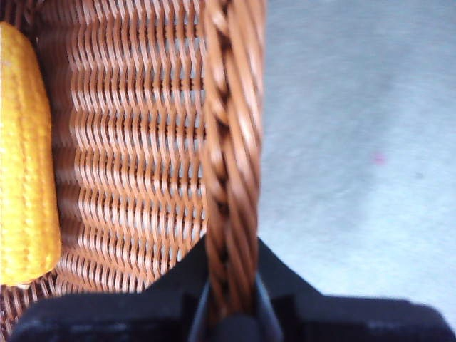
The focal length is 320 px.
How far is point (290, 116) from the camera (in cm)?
28.0
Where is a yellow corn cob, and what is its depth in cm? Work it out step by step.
Location: (29, 219)
Edges: (30, 43), (30, 281)
Span in pixels = 281 − 43 = 238 px
Real span ≈ 15.8 cm
Depth = focal length × real span / span in pixels = 320 × 15.8 / 238 = 21.2 cm
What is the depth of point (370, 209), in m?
0.289
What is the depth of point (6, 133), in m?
0.199
